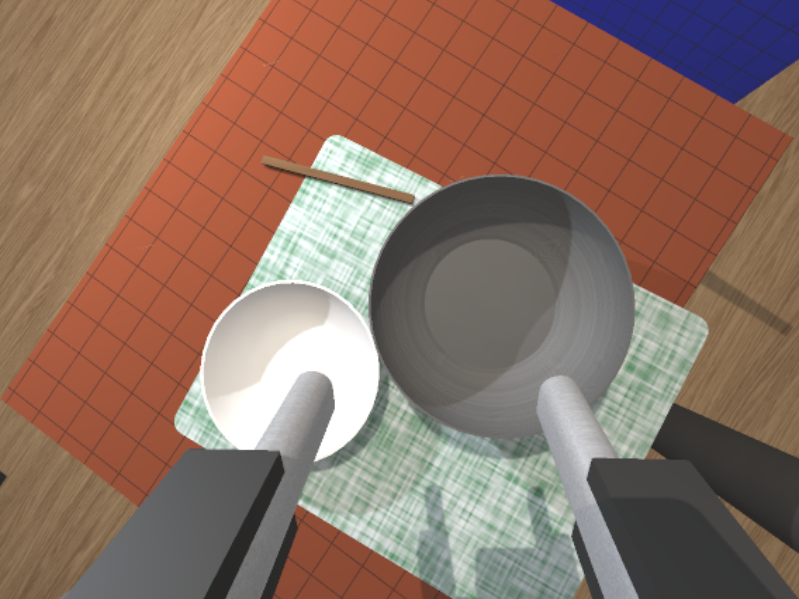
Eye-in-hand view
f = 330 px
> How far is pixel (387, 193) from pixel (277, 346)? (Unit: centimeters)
20.0
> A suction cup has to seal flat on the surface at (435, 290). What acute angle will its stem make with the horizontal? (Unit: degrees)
90
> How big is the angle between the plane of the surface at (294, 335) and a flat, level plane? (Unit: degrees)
0
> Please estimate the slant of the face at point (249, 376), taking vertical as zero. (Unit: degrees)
63
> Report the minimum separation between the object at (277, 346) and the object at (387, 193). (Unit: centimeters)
11.2
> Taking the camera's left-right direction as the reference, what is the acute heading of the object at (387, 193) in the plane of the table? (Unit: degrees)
16
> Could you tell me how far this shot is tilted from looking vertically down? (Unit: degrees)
9
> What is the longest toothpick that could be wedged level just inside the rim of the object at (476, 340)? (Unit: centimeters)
21.5
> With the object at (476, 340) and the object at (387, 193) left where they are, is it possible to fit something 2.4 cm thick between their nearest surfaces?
yes
